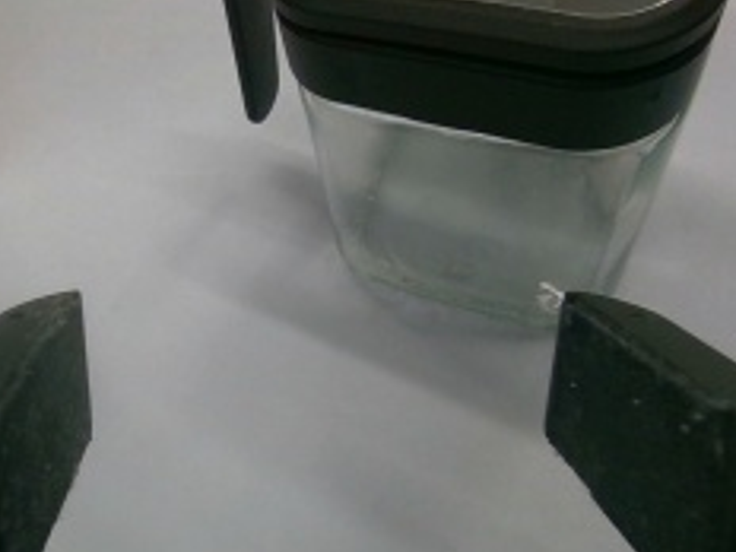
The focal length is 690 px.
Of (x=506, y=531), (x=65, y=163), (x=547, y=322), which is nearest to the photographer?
(x=506, y=531)

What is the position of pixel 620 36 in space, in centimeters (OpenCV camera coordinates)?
(3.5, -3.3, 10.4)

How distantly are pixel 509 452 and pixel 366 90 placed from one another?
0.284 feet

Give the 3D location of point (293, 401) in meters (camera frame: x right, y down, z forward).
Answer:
(-0.019, 0.031, 0.171)

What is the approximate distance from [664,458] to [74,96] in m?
0.233

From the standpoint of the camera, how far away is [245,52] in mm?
168

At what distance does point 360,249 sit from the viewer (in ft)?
0.573

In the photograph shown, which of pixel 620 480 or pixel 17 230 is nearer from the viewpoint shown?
pixel 620 480

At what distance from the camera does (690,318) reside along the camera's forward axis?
0.173 metres

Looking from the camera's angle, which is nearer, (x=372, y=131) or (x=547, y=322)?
(x=372, y=131)

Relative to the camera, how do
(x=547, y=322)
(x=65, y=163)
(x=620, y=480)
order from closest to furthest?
(x=620, y=480)
(x=547, y=322)
(x=65, y=163)

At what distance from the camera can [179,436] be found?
0.168 m

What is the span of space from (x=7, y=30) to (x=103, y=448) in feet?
0.652

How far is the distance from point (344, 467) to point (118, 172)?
0.126 metres

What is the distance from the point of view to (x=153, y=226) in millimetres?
207

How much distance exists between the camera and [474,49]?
4.36 inches

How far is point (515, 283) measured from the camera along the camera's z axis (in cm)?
16.5

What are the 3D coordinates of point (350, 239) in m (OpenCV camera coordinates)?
(-0.005, -0.009, 0.173)

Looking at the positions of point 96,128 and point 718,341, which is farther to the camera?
point 96,128

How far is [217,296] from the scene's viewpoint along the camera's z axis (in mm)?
190

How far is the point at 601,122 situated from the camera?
0.373 ft

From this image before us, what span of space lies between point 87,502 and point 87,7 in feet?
0.679

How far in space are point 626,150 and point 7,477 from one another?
0.105 m
